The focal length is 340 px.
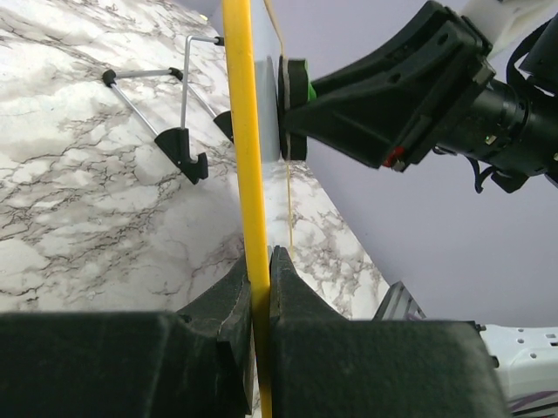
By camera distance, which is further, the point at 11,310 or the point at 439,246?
the point at 439,246

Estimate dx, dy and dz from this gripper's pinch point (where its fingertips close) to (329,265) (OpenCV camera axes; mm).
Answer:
(84, 66, 407)

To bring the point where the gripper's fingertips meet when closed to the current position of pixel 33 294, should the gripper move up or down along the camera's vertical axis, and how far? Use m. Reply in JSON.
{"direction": "down", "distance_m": 0.037}

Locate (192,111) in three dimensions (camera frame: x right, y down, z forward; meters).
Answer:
(-0.132, -0.151, 0.506)

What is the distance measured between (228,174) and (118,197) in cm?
18.5

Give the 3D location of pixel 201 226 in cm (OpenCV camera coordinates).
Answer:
(-9.0, 1.6, 38.7)

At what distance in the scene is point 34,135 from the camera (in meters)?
0.294

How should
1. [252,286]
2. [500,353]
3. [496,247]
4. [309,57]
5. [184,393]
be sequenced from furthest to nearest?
[309,57], [496,247], [500,353], [252,286], [184,393]

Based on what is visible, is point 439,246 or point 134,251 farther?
point 439,246

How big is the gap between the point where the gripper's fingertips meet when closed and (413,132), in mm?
147

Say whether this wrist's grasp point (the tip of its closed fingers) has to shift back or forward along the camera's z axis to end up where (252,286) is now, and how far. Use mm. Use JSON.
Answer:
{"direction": "back", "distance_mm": 51}

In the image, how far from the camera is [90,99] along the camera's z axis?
366 mm

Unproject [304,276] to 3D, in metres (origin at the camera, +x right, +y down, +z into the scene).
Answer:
(0.033, 0.090, 0.484)

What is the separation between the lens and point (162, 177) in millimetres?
384

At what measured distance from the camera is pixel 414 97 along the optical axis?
0.215 m

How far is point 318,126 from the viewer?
0.796ft

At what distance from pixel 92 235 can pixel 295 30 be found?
61.4cm

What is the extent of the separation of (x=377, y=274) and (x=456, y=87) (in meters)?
0.519

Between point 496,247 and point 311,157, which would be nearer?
point 496,247

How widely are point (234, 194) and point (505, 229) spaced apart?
499mm

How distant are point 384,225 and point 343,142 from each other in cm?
50.0

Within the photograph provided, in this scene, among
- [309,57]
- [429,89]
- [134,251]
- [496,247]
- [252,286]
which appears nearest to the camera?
[252,286]

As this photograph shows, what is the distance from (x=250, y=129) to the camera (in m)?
0.086

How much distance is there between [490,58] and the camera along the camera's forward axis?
0.207 meters

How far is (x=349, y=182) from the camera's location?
28.60 inches

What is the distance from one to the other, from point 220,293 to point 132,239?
24.9 centimetres

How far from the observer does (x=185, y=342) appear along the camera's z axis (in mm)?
41
